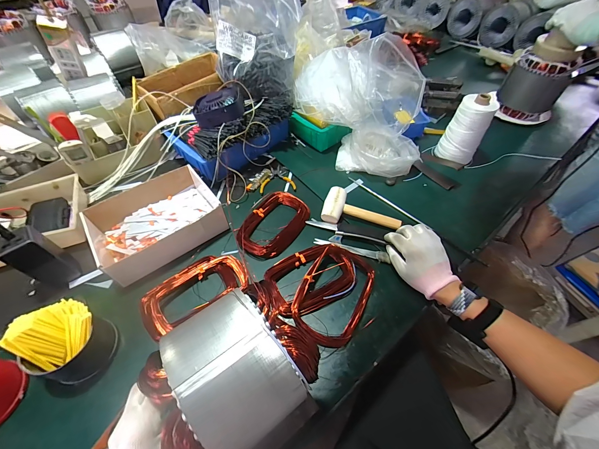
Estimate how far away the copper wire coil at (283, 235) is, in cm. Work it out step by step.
Edge pixels: (294, 195), (249, 255)
True size ≈ 16.8 cm
Apparent size = √((294 - 249)² + (255 - 195)²) = 75 px
Focal length ≈ 270 px
Distance from the camera = focal length · true size / apparent size = 270 · 16.8 / 75 = 60.5 cm
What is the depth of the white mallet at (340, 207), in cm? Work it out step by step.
Edge pixels: (327, 194), (397, 229)
True size ≈ 17.8 cm
Apparent size = √((397 - 327)² + (229 - 194)²) = 78 px
Distance from the camera = focal length · true size / apparent size = 270 · 17.8 / 78 = 61.6 cm
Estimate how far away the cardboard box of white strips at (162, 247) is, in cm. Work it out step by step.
Edge pixels: (92, 254), (214, 194)
True size ≈ 29.6 cm
Apparent size = √((214 - 92)² + (254 - 194)²) = 136 px
Distance from the camera = focal length · true size / apparent size = 270 · 29.6 / 136 = 58.8 cm
